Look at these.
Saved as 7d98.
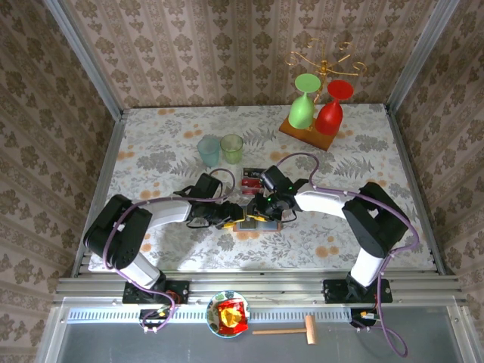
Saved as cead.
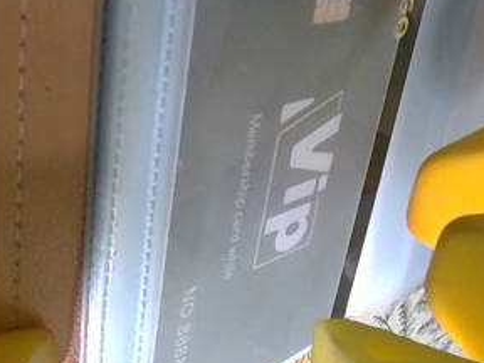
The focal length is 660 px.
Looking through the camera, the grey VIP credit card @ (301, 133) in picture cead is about 0.11 m away.
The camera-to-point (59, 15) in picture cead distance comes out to 0.07 m.
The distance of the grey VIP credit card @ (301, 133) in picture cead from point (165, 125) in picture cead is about 0.03 m.
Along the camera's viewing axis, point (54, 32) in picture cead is 0.07 m out.
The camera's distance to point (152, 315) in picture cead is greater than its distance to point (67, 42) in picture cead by 0.03 m.
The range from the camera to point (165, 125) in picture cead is 0.08 m.
